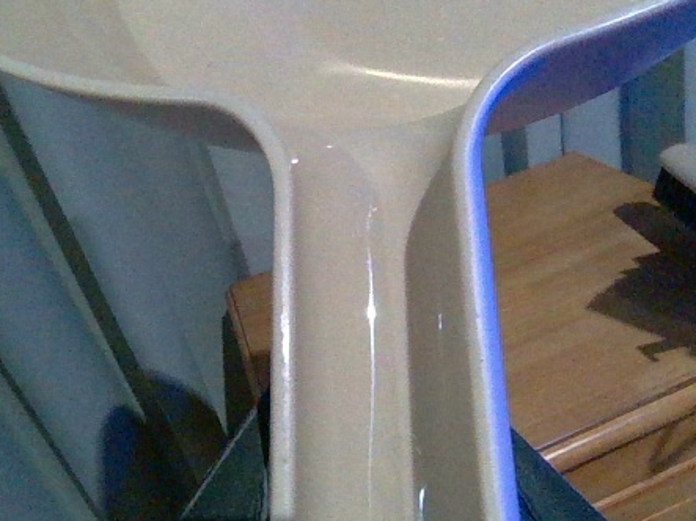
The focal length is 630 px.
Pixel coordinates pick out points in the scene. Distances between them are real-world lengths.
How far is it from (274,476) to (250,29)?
0.147 m

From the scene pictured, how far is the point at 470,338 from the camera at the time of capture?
0.077 m

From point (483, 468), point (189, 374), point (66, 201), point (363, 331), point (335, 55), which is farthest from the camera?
point (189, 374)

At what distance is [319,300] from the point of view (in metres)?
0.090

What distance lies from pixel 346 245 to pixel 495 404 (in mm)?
34

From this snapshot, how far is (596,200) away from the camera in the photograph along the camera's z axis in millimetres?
730

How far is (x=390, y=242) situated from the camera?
9.8cm

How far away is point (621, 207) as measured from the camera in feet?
2.288

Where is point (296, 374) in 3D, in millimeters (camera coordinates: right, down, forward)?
(-7, 15, 81)

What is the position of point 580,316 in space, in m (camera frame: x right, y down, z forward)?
(0.202, 0.049, 0.557)

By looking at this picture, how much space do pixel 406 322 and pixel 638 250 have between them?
0.594m

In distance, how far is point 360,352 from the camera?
0.090m

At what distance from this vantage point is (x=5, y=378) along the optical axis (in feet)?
2.335

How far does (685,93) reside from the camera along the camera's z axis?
80.8cm

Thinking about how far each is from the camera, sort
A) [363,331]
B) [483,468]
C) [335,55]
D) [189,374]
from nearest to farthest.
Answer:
[483,468] → [363,331] → [335,55] → [189,374]

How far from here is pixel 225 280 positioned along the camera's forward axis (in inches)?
31.31

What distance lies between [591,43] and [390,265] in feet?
0.138

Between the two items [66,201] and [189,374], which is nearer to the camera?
[66,201]

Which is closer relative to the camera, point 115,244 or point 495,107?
point 495,107

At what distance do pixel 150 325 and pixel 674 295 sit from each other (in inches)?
21.15

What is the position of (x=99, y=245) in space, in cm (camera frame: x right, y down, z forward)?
(-26.1, -1.6, 64.6)

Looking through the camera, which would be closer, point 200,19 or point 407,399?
point 407,399

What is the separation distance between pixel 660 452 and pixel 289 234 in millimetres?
489
